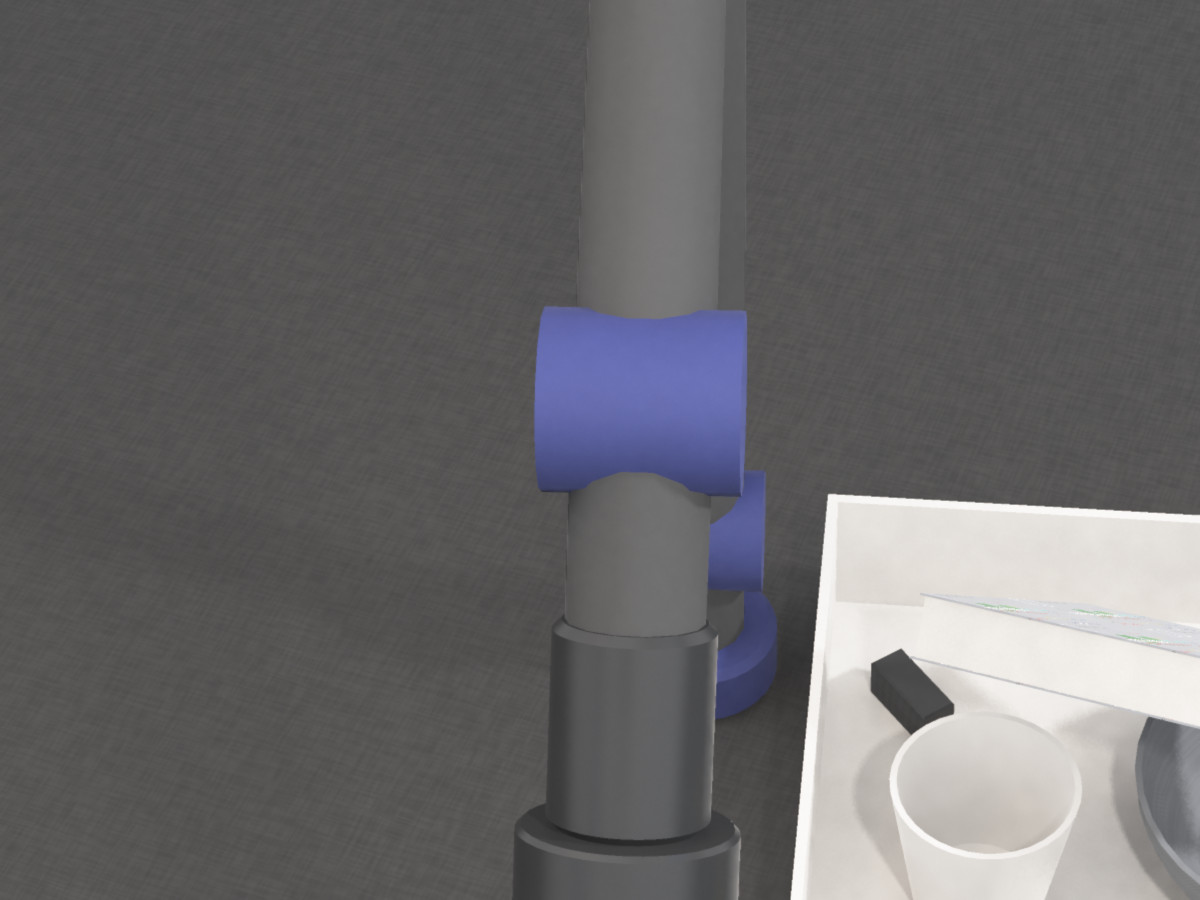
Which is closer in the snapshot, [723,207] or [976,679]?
[723,207]

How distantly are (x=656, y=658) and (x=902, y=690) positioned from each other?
0.604 metres

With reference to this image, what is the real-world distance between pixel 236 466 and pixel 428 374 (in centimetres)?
12.1

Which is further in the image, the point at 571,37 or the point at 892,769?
the point at 571,37

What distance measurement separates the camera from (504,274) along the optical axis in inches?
74.12

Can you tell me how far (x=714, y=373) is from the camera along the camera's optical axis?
101.2 centimetres

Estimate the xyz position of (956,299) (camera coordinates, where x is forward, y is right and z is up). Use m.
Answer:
(1.855, 0.198, 0.084)

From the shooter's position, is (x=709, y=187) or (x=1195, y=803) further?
(x=1195, y=803)

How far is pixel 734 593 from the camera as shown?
63.24 inches

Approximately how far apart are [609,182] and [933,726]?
542 millimetres

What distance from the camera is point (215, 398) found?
5.963 feet

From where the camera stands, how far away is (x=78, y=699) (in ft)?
5.461

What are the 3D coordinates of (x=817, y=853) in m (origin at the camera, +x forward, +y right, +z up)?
(1.576, 0.103, -0.191)

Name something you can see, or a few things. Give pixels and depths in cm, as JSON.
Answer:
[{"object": "cup", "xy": [983, 807], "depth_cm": 155.9}]

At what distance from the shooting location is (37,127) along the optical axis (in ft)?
6.533

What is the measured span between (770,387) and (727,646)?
0.225 meters

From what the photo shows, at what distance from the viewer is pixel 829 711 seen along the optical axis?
5.376 ft

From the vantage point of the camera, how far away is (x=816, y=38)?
202.8 cm
